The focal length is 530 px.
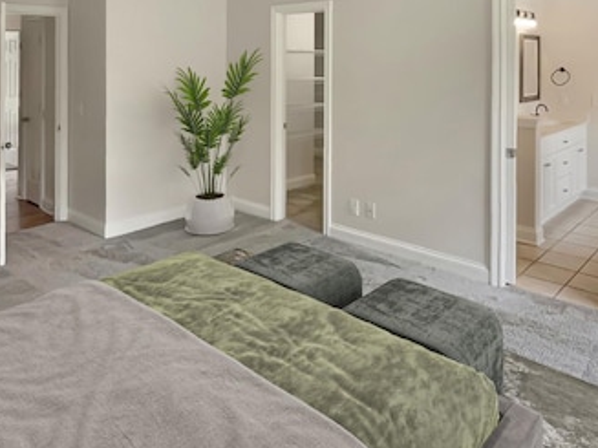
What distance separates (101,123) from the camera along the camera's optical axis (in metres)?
4.65

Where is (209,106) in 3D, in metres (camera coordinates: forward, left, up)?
(5.05, 0.87, 1.15)

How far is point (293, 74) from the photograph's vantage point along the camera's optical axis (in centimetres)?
578

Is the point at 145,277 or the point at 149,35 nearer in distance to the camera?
the point at 145,277

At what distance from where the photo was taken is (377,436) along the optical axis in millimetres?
1391

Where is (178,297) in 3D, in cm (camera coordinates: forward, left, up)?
(211, 47, -27)

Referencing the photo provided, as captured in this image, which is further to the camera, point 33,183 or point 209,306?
point 33,183

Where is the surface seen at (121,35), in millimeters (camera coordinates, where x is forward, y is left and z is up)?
(4490, 1551, 1661)

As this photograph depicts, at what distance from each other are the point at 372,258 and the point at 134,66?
2.69m

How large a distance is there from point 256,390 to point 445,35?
9.94 ft

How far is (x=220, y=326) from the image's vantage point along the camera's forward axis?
189 centimetres

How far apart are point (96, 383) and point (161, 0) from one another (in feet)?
13.4

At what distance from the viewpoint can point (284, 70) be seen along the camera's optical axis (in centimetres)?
500

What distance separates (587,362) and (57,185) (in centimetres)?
466

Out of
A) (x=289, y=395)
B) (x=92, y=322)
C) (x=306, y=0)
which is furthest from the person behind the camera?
(x=306, y=0)

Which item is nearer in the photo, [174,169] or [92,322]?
[92,322]

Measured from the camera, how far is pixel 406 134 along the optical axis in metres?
4.02

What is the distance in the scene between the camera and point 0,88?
3925 millimetres

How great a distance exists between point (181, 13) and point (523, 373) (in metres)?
4.16

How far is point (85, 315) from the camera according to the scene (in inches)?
75.5

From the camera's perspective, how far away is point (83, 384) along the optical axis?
154cm

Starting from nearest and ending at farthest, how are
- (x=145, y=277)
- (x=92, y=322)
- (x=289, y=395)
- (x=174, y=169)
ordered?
(x=289, y=395)
(x=92, y=322)
(x=145, y=277)
(x=174, y=169)

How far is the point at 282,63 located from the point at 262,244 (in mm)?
1757
